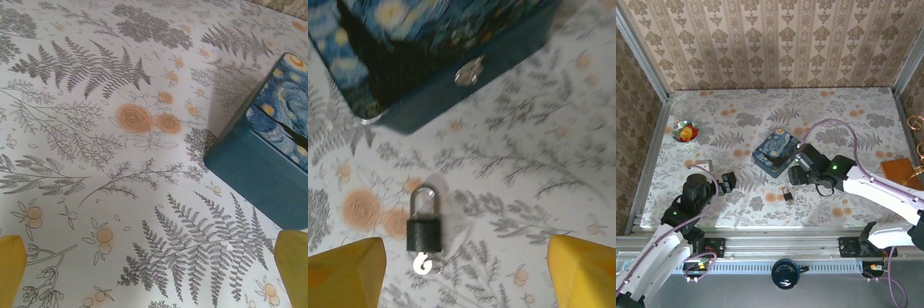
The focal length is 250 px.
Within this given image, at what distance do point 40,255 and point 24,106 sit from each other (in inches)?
5.52

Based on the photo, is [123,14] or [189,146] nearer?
[189,146]

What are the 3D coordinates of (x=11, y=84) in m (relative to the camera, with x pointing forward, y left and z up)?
(0.244, 0.143, 0.070)

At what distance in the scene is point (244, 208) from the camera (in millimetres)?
262

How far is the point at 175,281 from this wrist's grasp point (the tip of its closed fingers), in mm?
129

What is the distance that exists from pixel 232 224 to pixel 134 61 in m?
0.230

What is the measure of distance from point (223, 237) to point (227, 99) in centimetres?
19.4

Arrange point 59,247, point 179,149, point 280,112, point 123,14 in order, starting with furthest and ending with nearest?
point 123,14, point 179,149, point 280,112, point 59,247

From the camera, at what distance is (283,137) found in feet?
0.726

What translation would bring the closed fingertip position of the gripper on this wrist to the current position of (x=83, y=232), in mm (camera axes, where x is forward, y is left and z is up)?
(103, 54, -28)

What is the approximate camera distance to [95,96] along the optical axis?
0.272 meters

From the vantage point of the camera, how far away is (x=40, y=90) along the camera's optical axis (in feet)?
0.825

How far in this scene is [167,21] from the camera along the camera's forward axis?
0.402 metres

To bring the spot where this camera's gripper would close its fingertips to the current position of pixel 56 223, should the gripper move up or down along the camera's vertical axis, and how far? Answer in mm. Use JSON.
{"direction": "down", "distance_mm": 20}

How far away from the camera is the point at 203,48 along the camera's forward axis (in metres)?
0.396

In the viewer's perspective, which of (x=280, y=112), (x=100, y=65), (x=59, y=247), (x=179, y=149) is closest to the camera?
(x=59, y=247)

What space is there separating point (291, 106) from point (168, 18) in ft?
0.858

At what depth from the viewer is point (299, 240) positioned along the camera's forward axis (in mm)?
82

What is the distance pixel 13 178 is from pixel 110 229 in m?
0.090

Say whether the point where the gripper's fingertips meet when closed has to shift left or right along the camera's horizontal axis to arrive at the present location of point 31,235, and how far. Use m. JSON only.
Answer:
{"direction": "left", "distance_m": 0.090}

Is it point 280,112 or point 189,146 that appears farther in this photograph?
point 189,146

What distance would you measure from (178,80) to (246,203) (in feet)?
0.583

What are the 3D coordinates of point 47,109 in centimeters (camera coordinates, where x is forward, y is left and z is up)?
(24.3, 10.6, 4.4)

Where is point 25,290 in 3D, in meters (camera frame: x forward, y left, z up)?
(0.164, 0.087, -0.093)

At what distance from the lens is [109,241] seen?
19.9cm

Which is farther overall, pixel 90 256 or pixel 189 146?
pixel 189 146

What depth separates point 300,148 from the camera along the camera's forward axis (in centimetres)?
22.1
